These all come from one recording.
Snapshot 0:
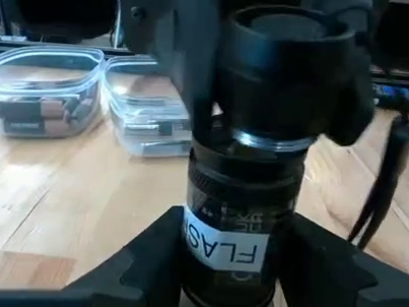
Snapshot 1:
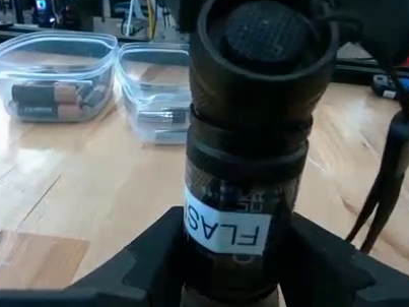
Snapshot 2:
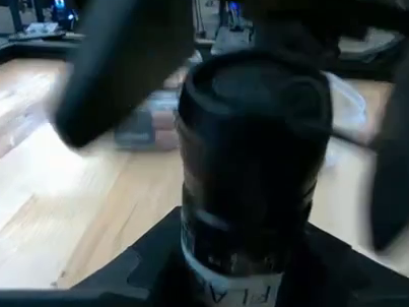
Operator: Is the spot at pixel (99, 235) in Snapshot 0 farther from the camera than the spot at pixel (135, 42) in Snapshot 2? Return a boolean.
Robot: True
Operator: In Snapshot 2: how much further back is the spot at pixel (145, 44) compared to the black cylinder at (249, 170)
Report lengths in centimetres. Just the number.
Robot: 2.4
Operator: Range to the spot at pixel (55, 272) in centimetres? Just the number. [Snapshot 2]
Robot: 15.3
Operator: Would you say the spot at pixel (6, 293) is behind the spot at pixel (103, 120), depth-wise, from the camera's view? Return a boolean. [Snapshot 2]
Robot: False
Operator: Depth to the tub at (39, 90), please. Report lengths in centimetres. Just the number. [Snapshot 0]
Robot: 26.0
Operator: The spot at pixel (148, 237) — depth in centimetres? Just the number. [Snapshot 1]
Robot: 8.0
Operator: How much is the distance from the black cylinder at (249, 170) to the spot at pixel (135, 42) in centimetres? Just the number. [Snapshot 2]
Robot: 4.1
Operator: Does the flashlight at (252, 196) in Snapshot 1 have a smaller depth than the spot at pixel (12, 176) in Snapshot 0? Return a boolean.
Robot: True
